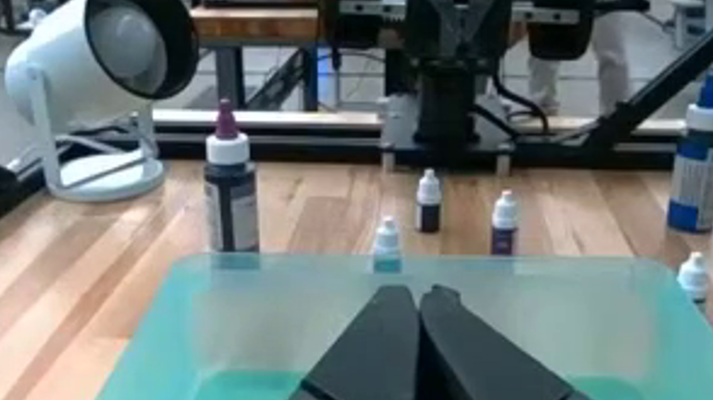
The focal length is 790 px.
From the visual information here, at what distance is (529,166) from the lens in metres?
0.789

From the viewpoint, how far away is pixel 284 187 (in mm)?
758

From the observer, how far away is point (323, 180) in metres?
0.770

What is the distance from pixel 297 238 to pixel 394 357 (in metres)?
0.569

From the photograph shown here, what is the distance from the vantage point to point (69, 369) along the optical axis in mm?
460

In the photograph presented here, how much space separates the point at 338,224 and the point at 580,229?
0.202 m

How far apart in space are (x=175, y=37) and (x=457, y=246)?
32.1 cm

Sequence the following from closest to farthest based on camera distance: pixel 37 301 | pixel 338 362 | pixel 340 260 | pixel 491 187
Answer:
1. pixel 338 362
2. pixel 340 260
3. pixel 37 301
4. pixel 491 187

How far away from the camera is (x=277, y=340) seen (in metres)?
0.436

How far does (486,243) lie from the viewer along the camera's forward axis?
63.2 centimetres

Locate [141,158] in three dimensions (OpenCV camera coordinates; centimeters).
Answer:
(-21.2, -4.1, 77.3)

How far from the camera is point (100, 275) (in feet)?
1.900

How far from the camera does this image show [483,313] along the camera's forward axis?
1.359 feet

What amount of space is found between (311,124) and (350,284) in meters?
0.480

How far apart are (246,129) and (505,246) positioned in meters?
0.376

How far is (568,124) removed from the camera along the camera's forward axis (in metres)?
0.837

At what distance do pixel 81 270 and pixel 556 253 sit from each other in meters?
0.362

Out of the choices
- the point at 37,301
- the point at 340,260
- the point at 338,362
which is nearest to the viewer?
the point at 338,362

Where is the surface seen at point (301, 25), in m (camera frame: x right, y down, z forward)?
(-0.131, -0.414, 1.859)

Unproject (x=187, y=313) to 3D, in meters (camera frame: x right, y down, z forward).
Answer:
(-0.092, 0.062, 0.428)

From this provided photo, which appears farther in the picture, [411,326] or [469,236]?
[469,236]

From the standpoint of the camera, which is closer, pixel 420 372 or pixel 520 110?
pixel 420 372

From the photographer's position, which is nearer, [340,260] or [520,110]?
[340,260]
